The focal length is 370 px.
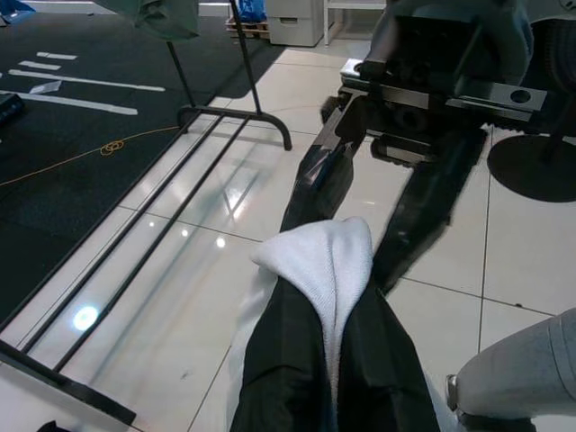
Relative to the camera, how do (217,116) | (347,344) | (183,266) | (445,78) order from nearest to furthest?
(347,344)
(445,78)
(183,266)
(217,116)

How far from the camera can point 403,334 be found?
0.07m

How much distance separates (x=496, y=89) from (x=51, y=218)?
1.34 m

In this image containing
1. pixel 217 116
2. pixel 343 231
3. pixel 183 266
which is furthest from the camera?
pixel 217 116

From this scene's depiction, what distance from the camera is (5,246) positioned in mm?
1097

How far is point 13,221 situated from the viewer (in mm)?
1162

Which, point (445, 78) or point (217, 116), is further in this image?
point (217, 116)

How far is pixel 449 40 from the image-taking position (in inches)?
5.13

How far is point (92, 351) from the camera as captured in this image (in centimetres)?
90.2

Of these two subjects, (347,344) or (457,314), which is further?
(457,314)

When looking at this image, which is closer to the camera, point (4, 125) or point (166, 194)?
point (166, 194)

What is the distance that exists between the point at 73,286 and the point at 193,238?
35.1 centimetres

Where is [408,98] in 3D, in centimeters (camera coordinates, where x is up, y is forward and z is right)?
(4.6, 14.2, 4.6)

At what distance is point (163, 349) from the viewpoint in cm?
89.2

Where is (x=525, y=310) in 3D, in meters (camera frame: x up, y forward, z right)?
(-0.237, 0.900, 0.587)

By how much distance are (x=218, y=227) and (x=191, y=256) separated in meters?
0.13

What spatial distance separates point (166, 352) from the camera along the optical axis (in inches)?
34.96

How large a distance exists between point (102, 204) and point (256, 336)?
128.0cm

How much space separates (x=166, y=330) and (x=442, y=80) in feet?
3.09

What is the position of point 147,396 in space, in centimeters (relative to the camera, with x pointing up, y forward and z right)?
(-41.5, 82.4, -32.9)

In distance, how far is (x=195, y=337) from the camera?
908mm

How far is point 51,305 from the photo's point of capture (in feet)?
3.17

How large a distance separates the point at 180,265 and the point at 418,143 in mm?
986
